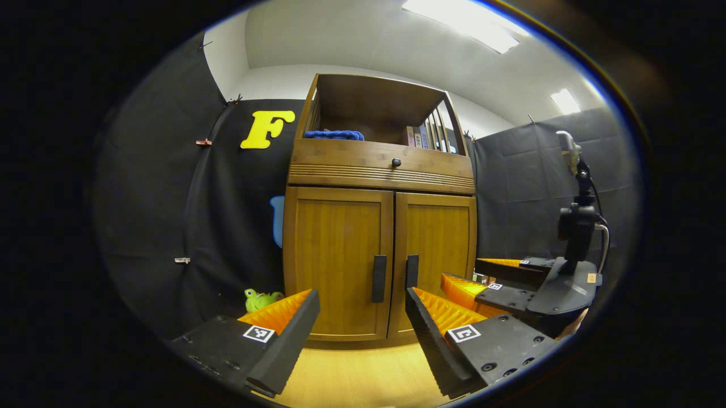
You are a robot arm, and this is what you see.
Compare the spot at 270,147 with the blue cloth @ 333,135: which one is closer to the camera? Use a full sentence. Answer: The spot at 270,147 and the blue cloth @ 333,135 differ in depth, and the closer of them is the blue cloth @ 333,135.
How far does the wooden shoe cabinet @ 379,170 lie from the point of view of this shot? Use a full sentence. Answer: In camera coordinates, the wooden shoe cabinet @ 379,170 has a depth of 0.477 m.
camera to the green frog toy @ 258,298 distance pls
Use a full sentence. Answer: The green frog toy @ 258,298 sits 0.459 m from the camera.
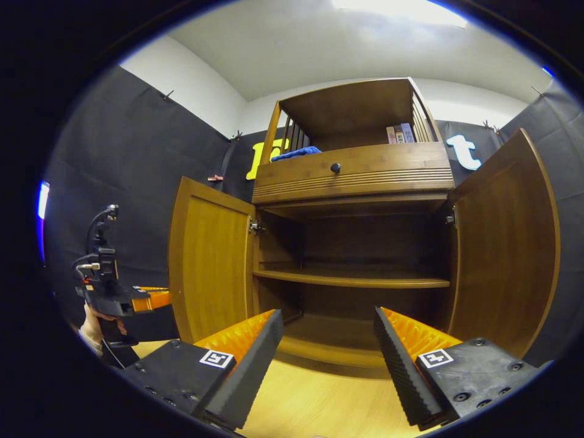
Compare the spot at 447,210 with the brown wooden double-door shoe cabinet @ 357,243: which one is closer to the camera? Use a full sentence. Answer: The spot at 447,210 and the brown wooden double-door shoe cabinet @ 357,243 differ in depth, and the closer of them is the spot at 447,210.
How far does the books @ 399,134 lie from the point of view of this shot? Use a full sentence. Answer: In camera coordinates, the books @ 399,134 has a depth of 0.649 m.
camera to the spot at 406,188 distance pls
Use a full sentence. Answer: The spot at 406,188 sits 0.375 m from the camera.
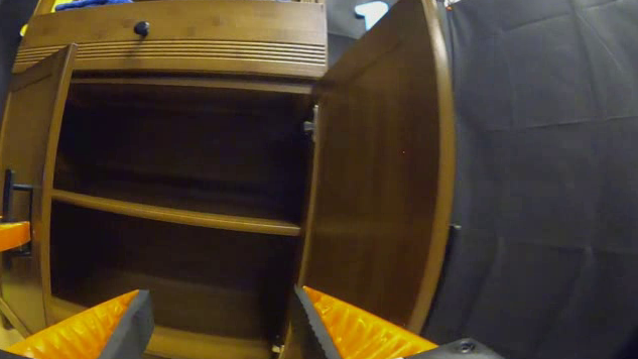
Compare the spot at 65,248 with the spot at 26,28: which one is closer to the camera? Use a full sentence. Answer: The spot at 65,248 and the spot at 26,28 differ in depth, and the closer of them is the spot at 26,28.
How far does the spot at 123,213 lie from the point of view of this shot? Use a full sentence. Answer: In camera coordinates, the spot at 123,213 has a depth of 0.401 m.
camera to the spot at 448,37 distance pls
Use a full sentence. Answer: The spot at 448,37 sits 1.159 m from the camera.
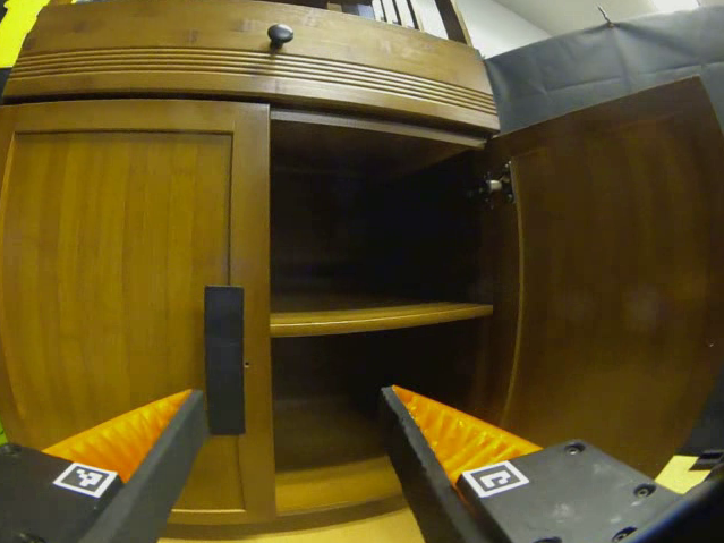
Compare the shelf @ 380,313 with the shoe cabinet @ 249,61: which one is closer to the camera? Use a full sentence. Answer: The shelf @ 380,313 and the shoe cabinet @ 249,61 differ in depth, and the closer of them is the shoe cabinet.
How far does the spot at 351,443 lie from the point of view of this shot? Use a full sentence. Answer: In camera coordinates, the spot at 351,443 has a depth of 0.557 m.
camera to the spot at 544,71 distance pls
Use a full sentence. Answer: The spot at 544,71 sits 1.066 m from the camera.
